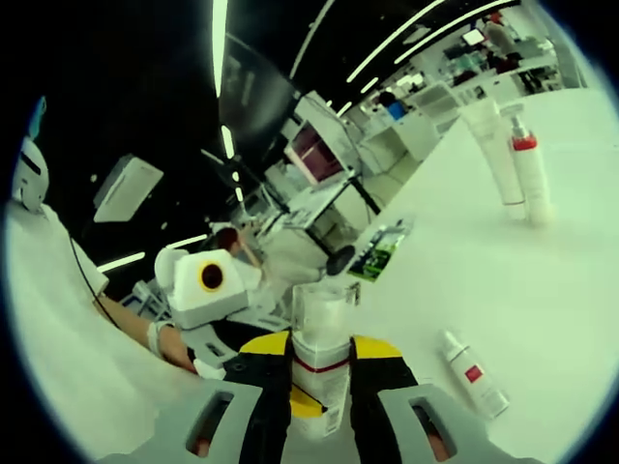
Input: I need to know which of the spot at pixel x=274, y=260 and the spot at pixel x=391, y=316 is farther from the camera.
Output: spot at pixel x=274, y=260
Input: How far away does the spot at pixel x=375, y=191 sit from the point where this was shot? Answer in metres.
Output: 3.00
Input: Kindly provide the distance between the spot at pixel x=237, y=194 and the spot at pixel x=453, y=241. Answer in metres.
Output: 4.48
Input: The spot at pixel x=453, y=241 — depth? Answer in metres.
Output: 0.30
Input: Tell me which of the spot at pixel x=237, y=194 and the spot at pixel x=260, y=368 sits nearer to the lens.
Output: spot at pixel x=260, y=368
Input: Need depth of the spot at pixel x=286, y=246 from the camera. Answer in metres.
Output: 1.74
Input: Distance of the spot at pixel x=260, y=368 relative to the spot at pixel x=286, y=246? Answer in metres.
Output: 1.70
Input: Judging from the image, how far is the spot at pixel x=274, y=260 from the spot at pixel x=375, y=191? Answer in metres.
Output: 2.03
